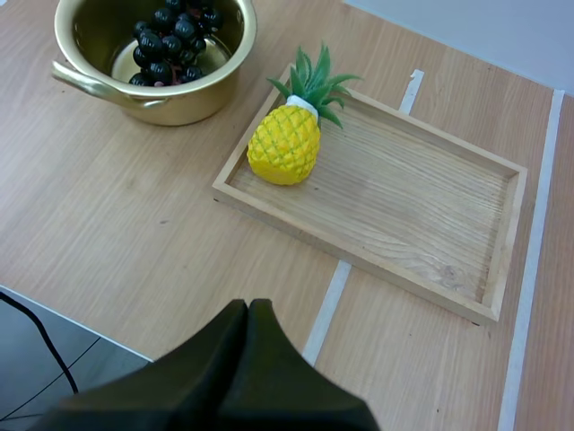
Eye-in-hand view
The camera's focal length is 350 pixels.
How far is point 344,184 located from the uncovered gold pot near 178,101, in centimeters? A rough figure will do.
16 cm
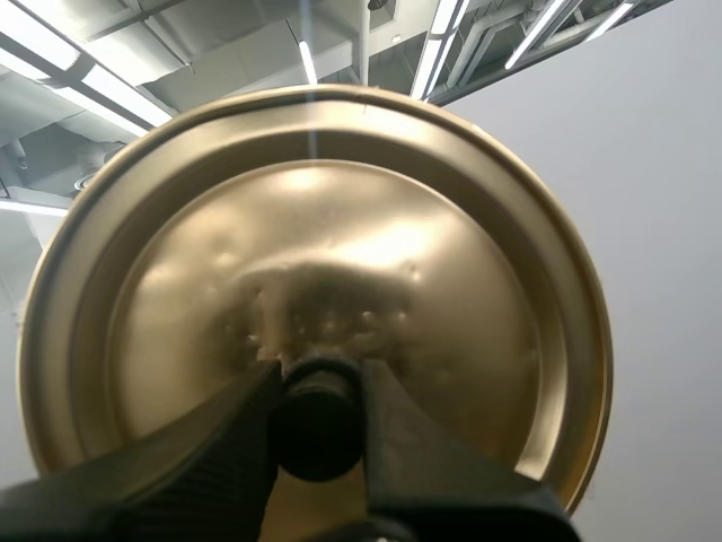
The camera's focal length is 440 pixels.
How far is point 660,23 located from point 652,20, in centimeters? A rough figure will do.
1 cm
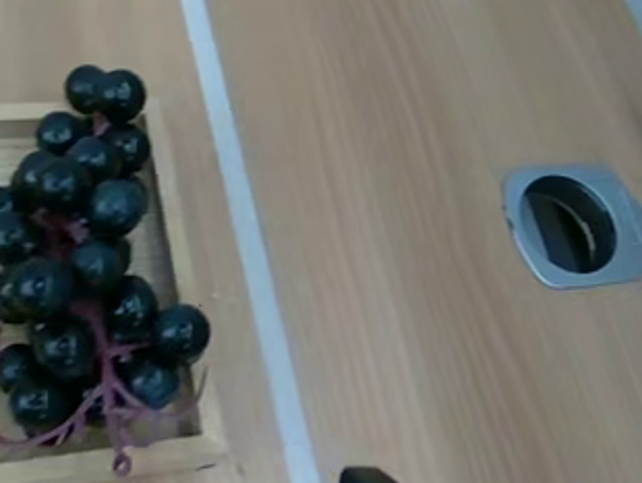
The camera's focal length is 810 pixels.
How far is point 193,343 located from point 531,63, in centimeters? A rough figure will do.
29 cm
